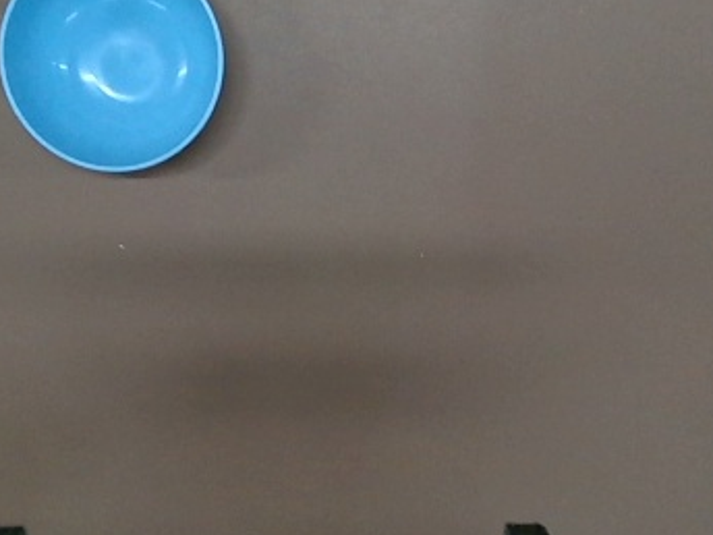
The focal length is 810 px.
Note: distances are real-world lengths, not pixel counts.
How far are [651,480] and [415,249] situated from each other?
248mm

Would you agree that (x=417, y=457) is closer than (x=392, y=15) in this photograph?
No

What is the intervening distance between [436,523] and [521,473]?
0.239 feet

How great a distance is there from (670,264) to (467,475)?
0.685 feet

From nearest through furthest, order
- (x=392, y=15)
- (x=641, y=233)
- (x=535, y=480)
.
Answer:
(x=392, y=15)
(x=641, y=233)
(x=535, y=480)

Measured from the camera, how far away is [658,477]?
60.4cm

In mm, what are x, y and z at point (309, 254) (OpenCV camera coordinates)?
(-33, -10, 554)

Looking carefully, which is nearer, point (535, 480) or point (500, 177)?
point (500, 177)

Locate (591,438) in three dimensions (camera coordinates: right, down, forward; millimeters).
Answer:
(170, 124, 594)

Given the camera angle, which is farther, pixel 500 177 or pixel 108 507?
pixel 108 507

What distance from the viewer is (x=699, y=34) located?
0.536 meters

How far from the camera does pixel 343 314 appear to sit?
0.565 metres

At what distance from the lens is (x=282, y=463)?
1.926 ft

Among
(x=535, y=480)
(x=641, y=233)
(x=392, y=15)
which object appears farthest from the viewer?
(x=535, y=480)

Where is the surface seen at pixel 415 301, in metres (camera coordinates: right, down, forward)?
(0.041, 0.023, 0.566)

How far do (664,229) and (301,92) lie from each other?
0.267 meters

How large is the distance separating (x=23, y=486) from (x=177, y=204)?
0.240 m

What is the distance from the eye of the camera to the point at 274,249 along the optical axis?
1.814 ft

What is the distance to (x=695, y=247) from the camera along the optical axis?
0.567 metres

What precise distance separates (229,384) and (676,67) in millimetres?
376

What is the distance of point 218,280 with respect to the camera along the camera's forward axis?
556 mm

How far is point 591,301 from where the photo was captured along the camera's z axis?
57.2 cm

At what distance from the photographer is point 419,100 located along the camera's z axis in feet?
1.757
